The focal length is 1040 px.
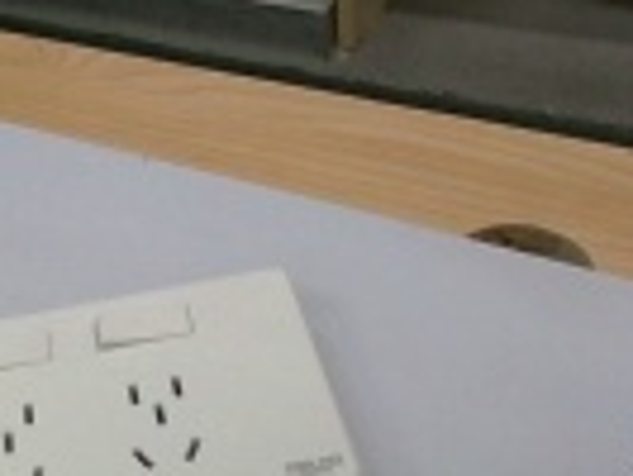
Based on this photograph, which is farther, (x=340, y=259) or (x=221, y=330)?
(x=340, y=259)

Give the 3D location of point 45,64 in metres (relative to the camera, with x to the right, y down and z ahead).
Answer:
(-0.141, -0.091, 0.525)

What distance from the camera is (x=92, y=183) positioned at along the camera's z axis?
0.412 m

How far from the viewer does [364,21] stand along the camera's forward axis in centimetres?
163.2

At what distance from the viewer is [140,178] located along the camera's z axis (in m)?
0.413

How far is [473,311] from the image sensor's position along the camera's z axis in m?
0.354

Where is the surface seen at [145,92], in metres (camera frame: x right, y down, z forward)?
(-0.084, -0.071, 0.498)

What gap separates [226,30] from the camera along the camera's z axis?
5.419 ft

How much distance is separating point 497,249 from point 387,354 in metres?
0.062

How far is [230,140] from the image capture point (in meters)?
0.466

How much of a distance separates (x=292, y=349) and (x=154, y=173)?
0.442ft

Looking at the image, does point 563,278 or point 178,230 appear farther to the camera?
point 178,230

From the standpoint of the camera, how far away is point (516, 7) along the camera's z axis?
1704mm

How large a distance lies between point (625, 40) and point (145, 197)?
1.341 m

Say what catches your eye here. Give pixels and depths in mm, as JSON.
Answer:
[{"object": "power strip", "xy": [7, 473], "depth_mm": 276}]

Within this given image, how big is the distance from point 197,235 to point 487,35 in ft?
4.357

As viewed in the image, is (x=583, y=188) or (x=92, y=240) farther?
(x=583, y=188)

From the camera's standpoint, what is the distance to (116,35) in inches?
66.09
